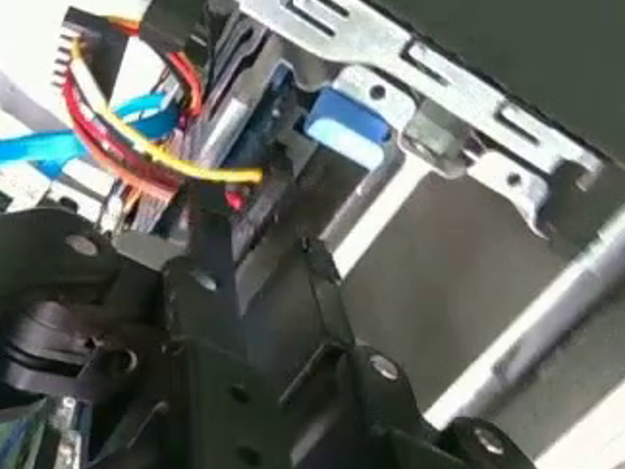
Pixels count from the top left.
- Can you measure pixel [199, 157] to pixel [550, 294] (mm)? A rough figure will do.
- around 83 millimeters
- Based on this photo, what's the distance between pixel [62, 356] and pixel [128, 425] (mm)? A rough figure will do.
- around 13 millimeters
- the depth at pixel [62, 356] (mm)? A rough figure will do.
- around 101 millimeters
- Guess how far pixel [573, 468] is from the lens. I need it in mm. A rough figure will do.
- around 433 millimeters
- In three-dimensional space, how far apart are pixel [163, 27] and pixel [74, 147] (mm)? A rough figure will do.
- around 82 millimeters
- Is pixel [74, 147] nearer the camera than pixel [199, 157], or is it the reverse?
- pixel [199, 157]
